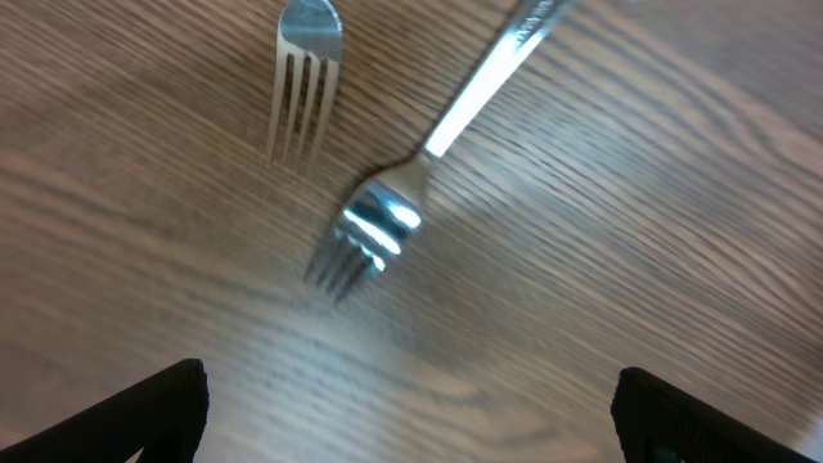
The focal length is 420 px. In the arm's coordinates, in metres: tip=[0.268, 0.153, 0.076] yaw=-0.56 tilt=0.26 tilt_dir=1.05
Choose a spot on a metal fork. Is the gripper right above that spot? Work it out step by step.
Metal fork: at (378, 220)
Where the gripper would land: (412, 274)
Offset right in the picture ≈ -0.014 m
Offset up in the picture ≈ 0.023 m
Picture right, in the arm's axes = (cos(yaw), sin(yaw)) = (cos(-0.56), sin(-0.56)) = (0.847, -0.531)
Picture up, in the arm's axes = (-sin(yaw), cos(yaw)) = (0.531, 0.847)
Move = offset right × picture right + offset up × picture up = -0.014 × (0.847, -0.531) + 0.023 × (0.531, 0.847) = (0.000, 0.027) m
Target = tip + move = (0.268, 0.153) + (0.000, 0.027) = (0.268, 0.180) m
Distance to move = √(0.000² + 0.027²) = 0.027 m
Lined up (within 0.02 m)? 0.027 ≥ 0.02, so no
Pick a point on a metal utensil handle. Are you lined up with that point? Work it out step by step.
Metal utensil handle: at (530, 26)
Where the gripper would land: (412, 274)
Offset right in the picture ≈ 0.044 m
Offset up in the picture ≈ 0.098 m
Picture right, in the arm's axes = (cos(yaw), sin(yaw)) = (cos(-0.56), sin(-0.56)) = (0.847, -0.531)
Picture up, in the arm's axes = (-sin(yaw), cos(yaw)) = (0.531, 0.847)
Move = offset right × picture right + offset up × picture up = 0.044 × (0.847, -0.531) + 0.098 × (0.531, 0.847) = (0.089, 0.060) m
Target = tip + move = (0.268, 0.153) + (0.089, 0.060) = (0.357, 0.213) m
Distance to move = √(0.089² + 0.060²) = 0.107 m
Lined up (within 0.02 m)? 0.107 ≥ 0.02, so no
